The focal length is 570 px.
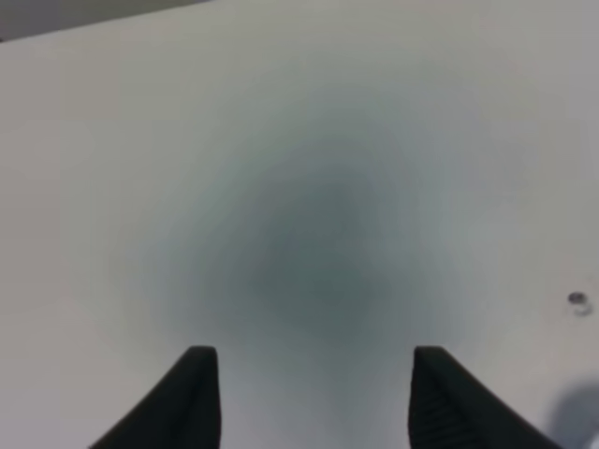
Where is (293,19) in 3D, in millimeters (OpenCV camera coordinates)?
(-7, -122, 333)

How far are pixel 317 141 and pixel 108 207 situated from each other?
0.411 feet

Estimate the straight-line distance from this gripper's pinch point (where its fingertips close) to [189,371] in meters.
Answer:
0.031

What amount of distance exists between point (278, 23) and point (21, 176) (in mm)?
173

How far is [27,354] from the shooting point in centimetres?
31.7

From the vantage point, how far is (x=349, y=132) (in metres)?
0.322

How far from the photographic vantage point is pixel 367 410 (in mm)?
296

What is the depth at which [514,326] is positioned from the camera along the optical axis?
0.296 metres

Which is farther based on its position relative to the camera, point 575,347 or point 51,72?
point 51,72

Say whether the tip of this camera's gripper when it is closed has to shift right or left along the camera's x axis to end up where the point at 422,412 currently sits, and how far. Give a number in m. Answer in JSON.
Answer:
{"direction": "right", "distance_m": 0.020}

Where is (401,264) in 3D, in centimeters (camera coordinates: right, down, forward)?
(5.3, 2.0, 30.9)

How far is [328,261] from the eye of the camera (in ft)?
1.023

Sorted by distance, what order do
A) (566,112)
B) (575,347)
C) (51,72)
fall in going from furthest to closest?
1. (51,72)
2. (566,112)
3. (575,347)

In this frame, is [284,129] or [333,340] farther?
[284,129]

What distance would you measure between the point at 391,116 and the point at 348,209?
0.059 m

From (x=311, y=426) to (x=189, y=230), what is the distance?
0.125m

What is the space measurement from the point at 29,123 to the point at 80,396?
159 millimetres

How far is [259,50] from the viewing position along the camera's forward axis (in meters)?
0.330

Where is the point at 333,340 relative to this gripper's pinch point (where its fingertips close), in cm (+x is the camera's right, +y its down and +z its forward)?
(1.2, 2.9, 17.8)

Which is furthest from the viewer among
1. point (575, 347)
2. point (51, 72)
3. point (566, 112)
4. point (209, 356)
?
point (51, 72)

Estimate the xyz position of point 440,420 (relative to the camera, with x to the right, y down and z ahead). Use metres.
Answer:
(0.024, 0.034, 0.101)

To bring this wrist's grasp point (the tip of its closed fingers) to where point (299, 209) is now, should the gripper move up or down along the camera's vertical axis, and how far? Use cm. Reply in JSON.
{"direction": "up", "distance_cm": 4.1}

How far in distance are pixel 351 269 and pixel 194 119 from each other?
0.410 ft

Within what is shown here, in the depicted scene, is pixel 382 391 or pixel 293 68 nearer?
pixel 382 391

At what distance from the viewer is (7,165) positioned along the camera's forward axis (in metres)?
0.333

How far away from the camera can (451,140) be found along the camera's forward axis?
12.56 inches

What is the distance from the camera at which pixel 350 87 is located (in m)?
0.328
